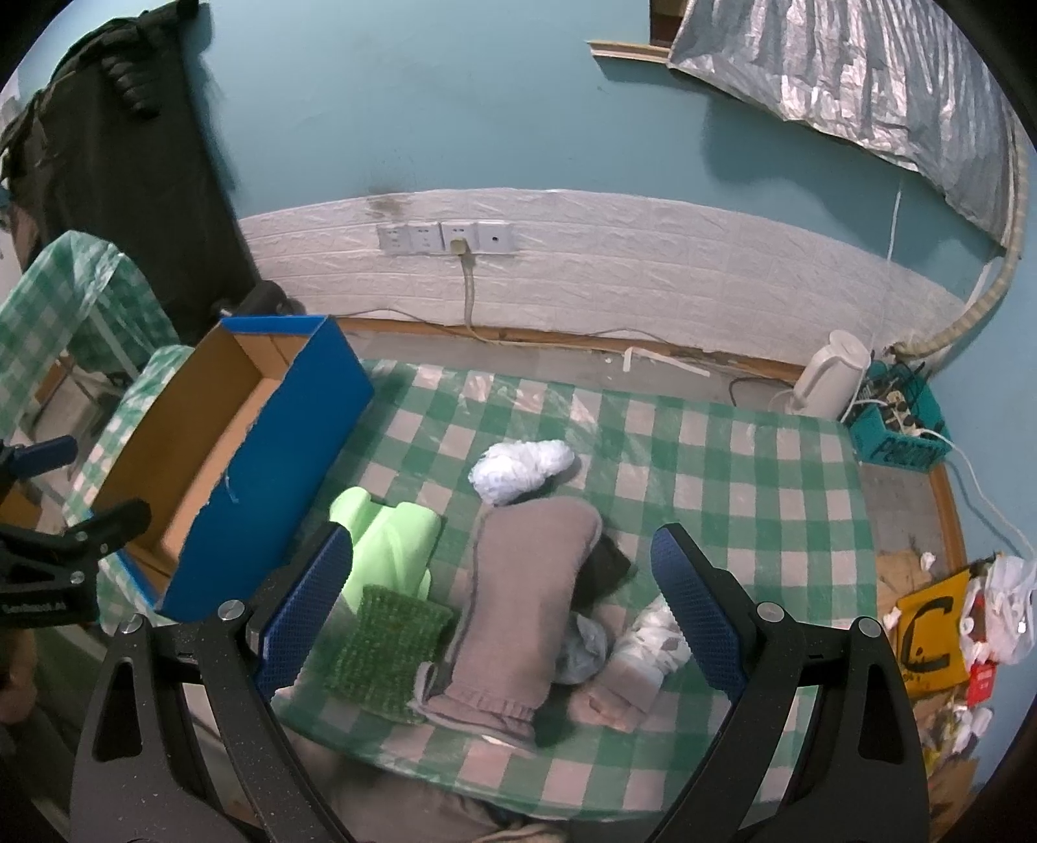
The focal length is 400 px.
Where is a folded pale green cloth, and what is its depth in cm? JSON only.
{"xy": [388, 545], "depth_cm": 31.8}
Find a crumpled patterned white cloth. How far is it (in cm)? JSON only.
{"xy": [648, 655], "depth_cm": 23.5}
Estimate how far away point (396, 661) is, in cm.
25.7
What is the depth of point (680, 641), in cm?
23.8
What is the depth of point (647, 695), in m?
0.219
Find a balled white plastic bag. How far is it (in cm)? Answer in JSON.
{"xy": [522, 469], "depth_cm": 34.0}
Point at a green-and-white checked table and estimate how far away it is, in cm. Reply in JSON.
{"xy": [745, 467], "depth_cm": 35.7}
